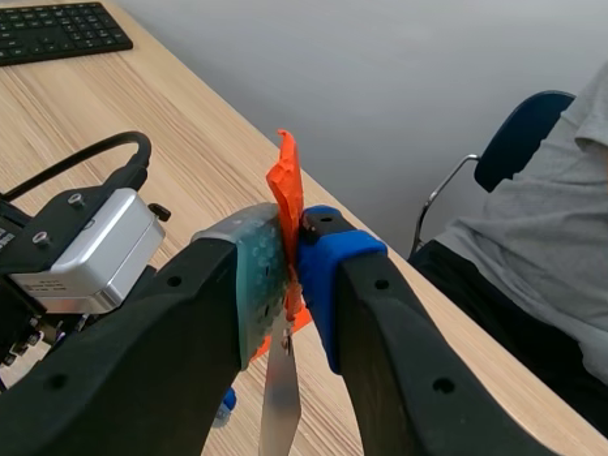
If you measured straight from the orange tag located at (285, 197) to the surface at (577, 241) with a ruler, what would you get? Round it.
about 68 cm
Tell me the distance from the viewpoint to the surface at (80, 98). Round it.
about 66 cm
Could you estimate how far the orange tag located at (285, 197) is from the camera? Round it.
about 12 cm
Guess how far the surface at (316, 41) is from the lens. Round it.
about 87 cm
